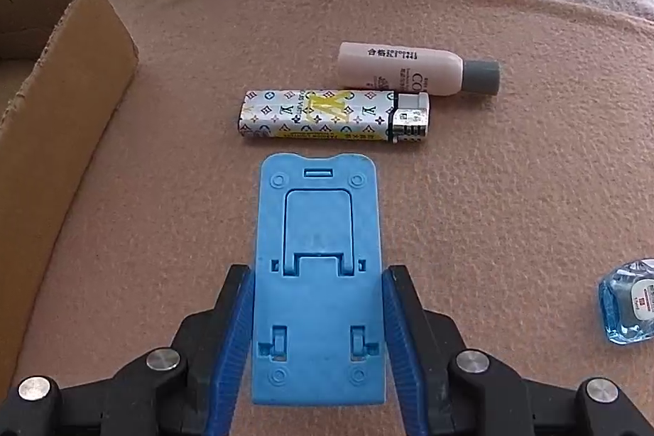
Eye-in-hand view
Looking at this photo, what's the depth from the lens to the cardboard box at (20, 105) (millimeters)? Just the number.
144

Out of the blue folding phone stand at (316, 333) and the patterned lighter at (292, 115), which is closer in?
blue folding phone stand

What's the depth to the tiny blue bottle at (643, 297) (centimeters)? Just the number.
11.9

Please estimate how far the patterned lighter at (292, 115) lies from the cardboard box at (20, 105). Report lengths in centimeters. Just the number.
11.5

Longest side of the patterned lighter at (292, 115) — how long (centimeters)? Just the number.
8.0

